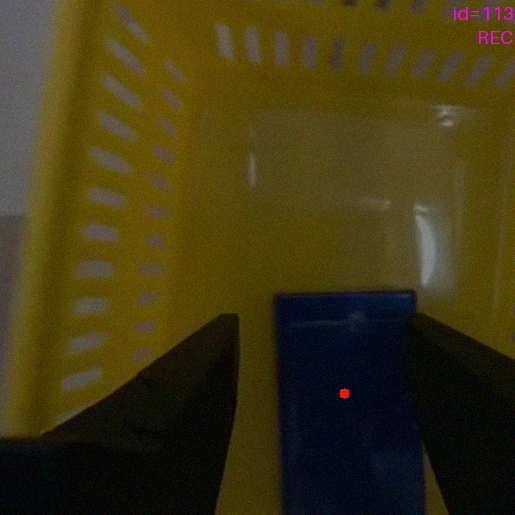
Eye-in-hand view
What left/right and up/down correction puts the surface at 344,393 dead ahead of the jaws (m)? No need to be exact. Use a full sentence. Relative to where the gripper currently aims, the surface at 344,393 lies 0.00 metres right and 0.01 metres down.
